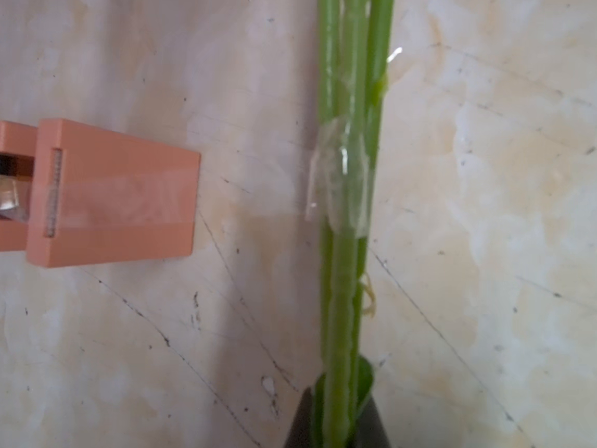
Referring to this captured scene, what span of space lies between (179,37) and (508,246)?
0.163 meters

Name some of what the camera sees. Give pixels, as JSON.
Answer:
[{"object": "bouquet stems", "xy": [346, 275]}, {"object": "rose stems", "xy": [351, 32]}]

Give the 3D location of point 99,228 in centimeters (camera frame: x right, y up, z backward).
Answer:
(-6.5, -0.1, -12.5)

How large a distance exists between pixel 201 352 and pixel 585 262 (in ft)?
0.473

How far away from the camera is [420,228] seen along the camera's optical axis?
0.368ft

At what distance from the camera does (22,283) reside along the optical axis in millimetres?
231

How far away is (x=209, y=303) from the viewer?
0.514 ft

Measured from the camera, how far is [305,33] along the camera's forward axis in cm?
13.5

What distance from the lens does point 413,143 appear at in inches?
4.45

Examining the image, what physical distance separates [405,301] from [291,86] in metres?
0.087

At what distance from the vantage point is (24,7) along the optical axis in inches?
9.38

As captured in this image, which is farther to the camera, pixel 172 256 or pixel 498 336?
pixel 172 256

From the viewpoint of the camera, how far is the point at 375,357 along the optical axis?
120 mm

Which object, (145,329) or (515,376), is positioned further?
(145,329)

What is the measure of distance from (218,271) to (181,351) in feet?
0.130

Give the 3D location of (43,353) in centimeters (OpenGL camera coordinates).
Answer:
(-14.2, -6.8, -21.8)

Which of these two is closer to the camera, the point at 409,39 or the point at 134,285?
the point at 409,39

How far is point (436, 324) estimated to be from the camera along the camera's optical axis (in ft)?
0.359
